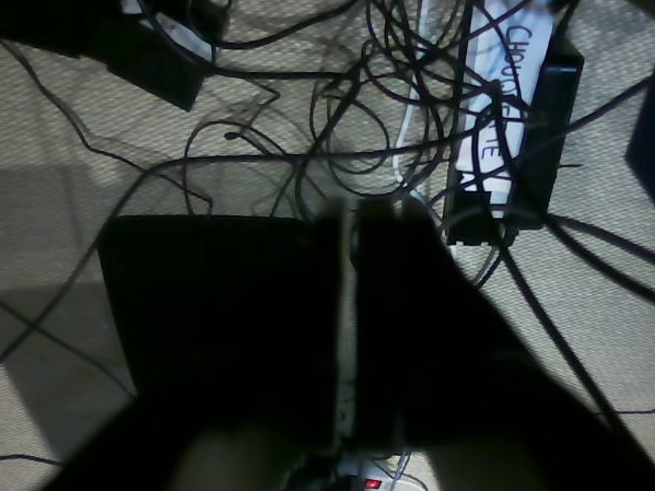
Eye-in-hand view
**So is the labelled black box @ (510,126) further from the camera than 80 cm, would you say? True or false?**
False

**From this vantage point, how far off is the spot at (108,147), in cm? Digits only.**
72.3

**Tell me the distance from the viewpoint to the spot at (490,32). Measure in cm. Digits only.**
57.8

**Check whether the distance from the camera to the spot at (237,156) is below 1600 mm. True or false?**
True

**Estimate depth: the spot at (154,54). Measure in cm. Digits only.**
61.2

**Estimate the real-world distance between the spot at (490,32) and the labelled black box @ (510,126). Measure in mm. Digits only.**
100

